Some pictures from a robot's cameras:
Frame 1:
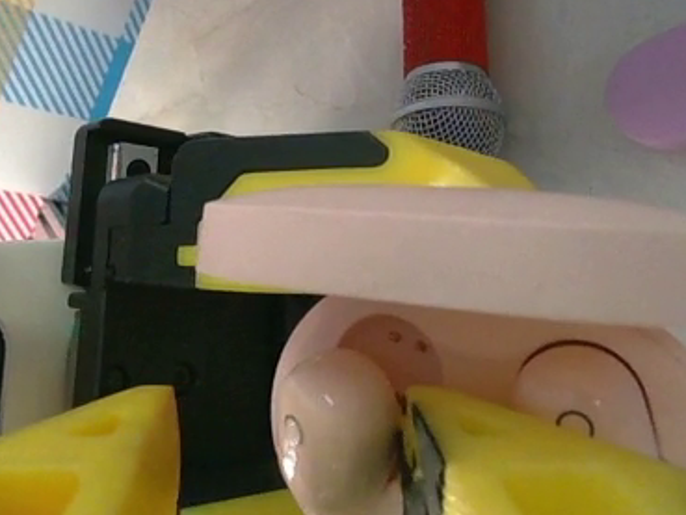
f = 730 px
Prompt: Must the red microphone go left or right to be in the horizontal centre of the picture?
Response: left

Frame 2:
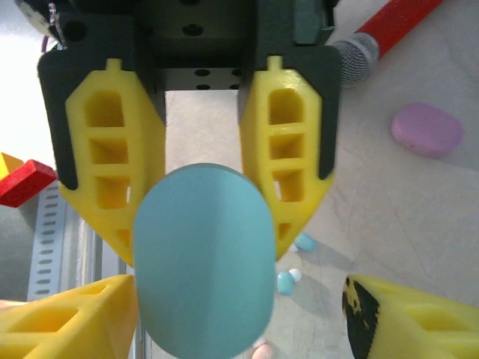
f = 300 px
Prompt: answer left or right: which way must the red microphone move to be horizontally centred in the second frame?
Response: left

